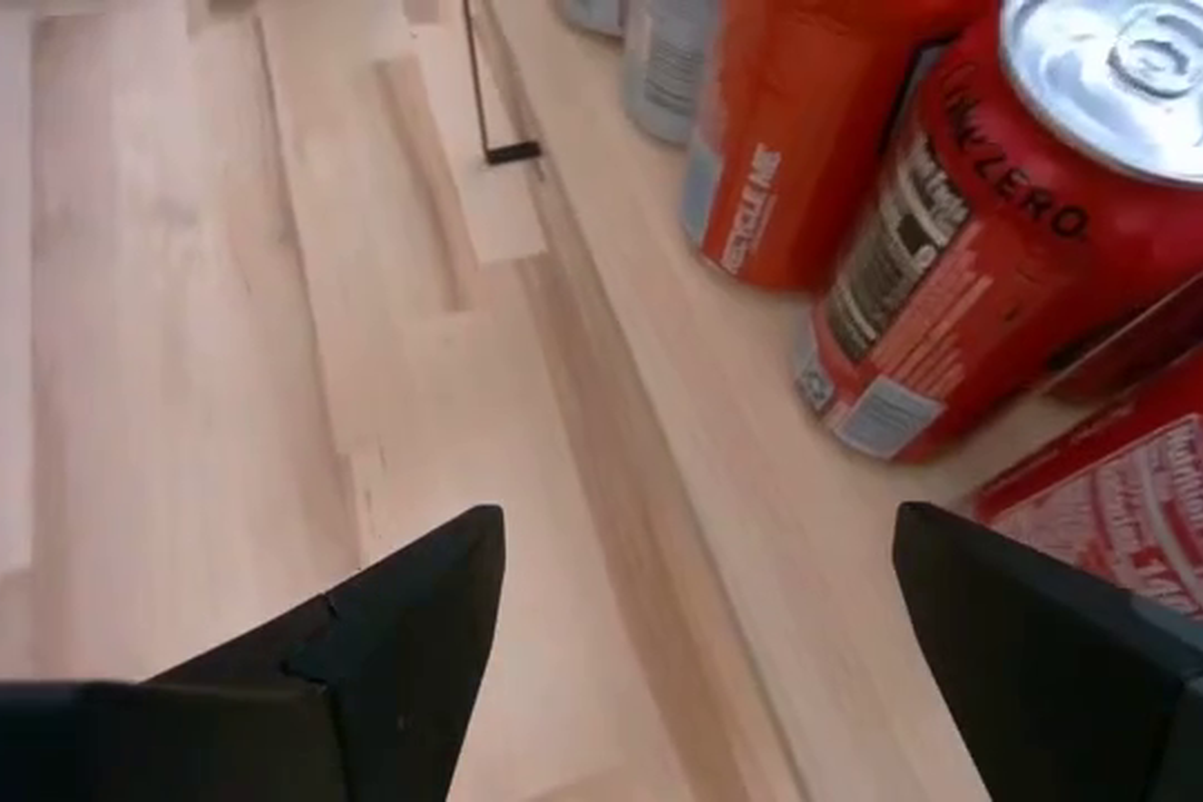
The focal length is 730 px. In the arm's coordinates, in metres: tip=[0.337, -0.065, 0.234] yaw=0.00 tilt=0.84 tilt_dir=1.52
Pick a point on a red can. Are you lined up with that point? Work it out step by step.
Red can: at (1083, 159)
Going straight down, the gripper lands at: (630, 694)
Error right in the picture ≈ 0.061 m
Error up in the picture ≈ 0.058 m
Picture right, in the arm's axes = (cos(yaw), sin(yaw)) = (cos(0.00), sin(0.00)) = (1.000, 0.000)
Picture up, in the arm's axes = (-sin(yaw), cos(yaw)) = (0.000, 1.000)
Move = error right · picture right + error up · picture up = 0.061 · (1.000, 0.000) + 0.058 · (0.000, 1.000) = (0.061, 0.058) m
New position = tip + move = (0.337, -0.065) + (0.061, 0.058) = (0.398, -0.007) m
Distance to move = √(0.061² + 0.058²) = 0.084 m
Lined up (within 0.02 m)? 0.084 ≥ 0.02, so no
